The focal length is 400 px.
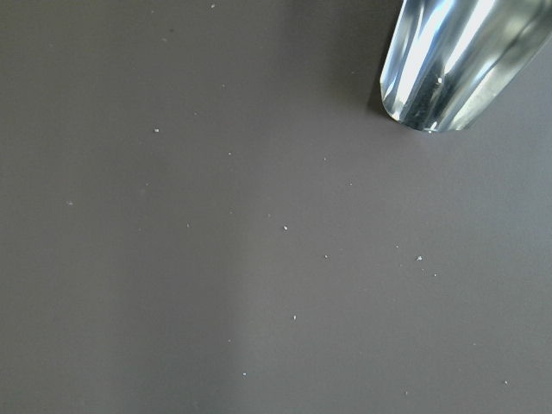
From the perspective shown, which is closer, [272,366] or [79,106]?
[79,106]

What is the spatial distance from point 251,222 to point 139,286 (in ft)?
0.327

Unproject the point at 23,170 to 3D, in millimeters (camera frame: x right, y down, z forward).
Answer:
(-187, -26, 295)

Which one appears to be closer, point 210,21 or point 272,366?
point 210,21

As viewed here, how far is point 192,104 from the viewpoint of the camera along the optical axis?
0.288 meters

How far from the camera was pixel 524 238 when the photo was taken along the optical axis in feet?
0.976

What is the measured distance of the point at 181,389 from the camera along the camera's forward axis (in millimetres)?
313

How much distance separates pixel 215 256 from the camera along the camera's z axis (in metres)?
0.301

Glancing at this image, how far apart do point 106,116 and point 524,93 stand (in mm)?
304

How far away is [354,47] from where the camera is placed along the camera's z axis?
0.929ft

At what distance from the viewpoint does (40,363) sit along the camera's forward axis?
311 mm

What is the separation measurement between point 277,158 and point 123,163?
0.372ft

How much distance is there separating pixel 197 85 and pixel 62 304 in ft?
0.641

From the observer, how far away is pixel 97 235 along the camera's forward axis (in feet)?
0.983

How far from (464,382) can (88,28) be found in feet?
1.271

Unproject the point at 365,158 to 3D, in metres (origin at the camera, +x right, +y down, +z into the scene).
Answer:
(0.065, -0.035, 0.292)

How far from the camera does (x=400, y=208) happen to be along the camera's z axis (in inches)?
11.65

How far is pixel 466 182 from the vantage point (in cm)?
29.3

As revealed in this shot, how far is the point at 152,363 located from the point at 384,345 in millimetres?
181

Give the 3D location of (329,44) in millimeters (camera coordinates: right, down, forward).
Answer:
(38, -115, 283)
